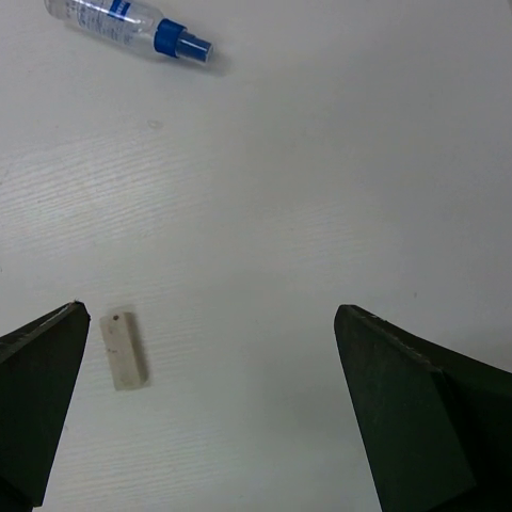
**How far ahead, along the approach direction, is the small beige eraser block from the gripper fingers?
Options: 7 cm | 32 cm | 15 cm**
7 cm

**Relative to the gripper, is the small beige eraser block on the left?
Options: No | Yes**
Yes

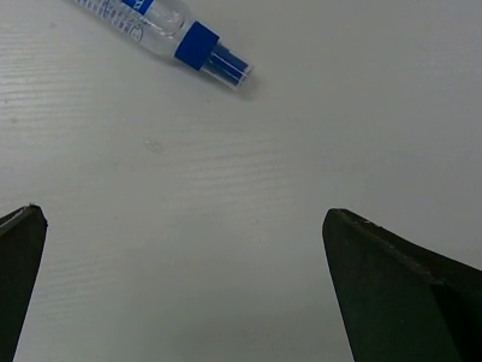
**How far ahead, along the approach direction, is the blue cap from the gripper fingers?
Options: 3 cm | 6 cm | 12 cm**
12 cm

**Relative to the gripper, is the blue cap on the left?
Options: Yes | No**
No

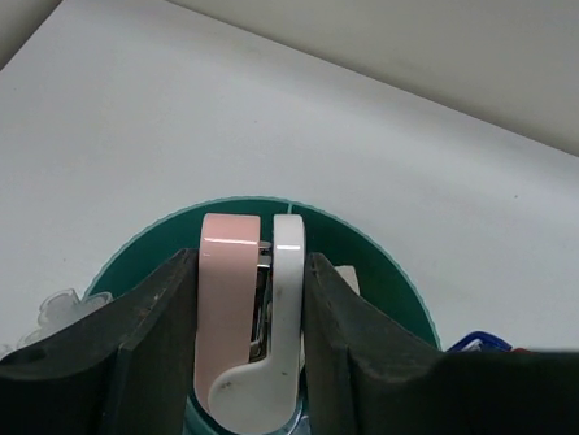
**How far ahead, along the approach direction, is the round teal plastic cup from the gripper fingers?
Options: 15 cm | 3 cm | 7 cm**
3 cm

**Relative to the gripper, is the round teal plastic cup on the left?
Options: Yes | No**
No

